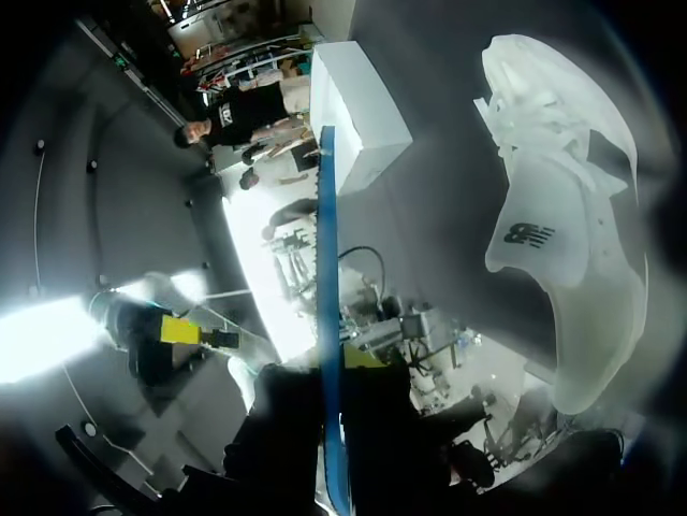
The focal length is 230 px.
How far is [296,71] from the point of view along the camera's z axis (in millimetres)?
2206

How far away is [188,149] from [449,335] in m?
5.172

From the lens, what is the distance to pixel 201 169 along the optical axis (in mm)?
4145

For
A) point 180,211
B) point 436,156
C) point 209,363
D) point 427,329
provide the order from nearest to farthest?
point 436,156 < point 427,329 < point 209,363 < point 180,211

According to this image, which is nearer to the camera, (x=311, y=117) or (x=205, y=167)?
(x=311, y=117)

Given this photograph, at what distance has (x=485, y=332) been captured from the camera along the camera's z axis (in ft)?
1.082

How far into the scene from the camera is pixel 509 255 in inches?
2.97

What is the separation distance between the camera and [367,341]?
83.24 inches

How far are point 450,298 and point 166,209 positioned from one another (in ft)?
12.986

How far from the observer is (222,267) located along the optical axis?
14.079 feet

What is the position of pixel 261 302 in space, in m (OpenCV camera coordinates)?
(-1.530, 0.848, 4.407)

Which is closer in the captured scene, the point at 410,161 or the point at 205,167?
the point at 410,161

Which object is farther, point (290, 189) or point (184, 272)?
point (290, 189)

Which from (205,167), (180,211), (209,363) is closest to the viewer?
(209,363)

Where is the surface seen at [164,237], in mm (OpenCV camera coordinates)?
(-2597, -362, 2706)

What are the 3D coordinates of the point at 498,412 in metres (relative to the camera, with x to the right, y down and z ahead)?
(1.421, 1.323, 1.260)

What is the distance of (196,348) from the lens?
259.4 centimetres

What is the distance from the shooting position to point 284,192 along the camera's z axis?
14.844ft

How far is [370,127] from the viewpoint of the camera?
13.37 inches

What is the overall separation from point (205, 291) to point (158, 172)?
2.273m

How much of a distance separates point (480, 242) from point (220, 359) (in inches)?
140.75

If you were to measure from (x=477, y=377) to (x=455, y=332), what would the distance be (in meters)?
0.516

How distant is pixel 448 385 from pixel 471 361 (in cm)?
96.4
